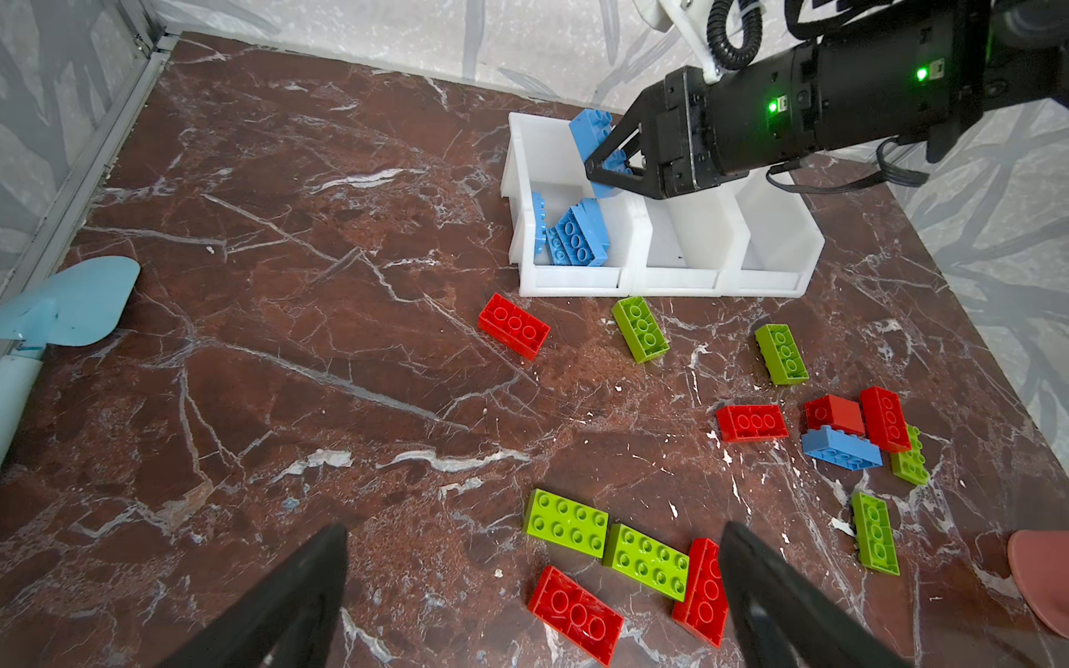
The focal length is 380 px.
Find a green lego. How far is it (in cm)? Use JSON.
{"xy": [636, 555], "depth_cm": 30.1}
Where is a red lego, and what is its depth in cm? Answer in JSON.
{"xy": [565, 606], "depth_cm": 27.0}
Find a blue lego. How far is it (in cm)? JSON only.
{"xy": [833, 446], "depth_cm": 37.8}
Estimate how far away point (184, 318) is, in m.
0.312
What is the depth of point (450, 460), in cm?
31.5
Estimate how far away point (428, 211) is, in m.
0.417
